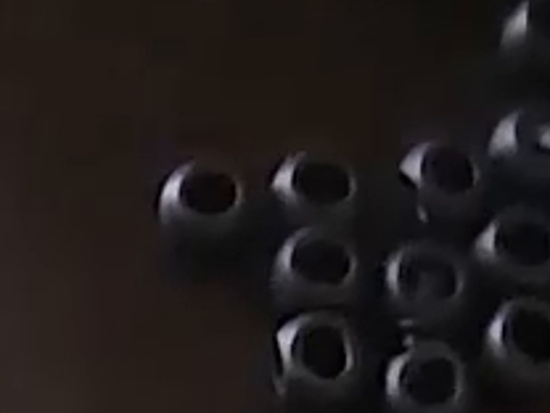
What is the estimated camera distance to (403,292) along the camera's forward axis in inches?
8.97

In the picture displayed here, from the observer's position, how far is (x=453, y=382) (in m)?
0.222

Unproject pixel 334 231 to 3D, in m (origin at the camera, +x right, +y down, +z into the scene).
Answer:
(0.009, 0.004, 0.226)

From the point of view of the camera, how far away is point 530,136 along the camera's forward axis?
0.243m

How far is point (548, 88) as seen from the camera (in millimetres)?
248

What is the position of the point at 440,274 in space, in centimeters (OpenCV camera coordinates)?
(2.5, 1.0, 22.9)

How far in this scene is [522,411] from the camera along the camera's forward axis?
0.730 ft

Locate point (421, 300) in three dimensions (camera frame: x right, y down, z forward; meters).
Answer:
(0.022, 0.014, 0.228)

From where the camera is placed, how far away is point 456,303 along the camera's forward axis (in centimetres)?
22.8

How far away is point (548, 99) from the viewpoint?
0.246 m

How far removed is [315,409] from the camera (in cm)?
22.4

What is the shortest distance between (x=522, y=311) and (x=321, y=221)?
0.033 m

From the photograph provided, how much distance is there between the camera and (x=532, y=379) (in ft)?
0.733
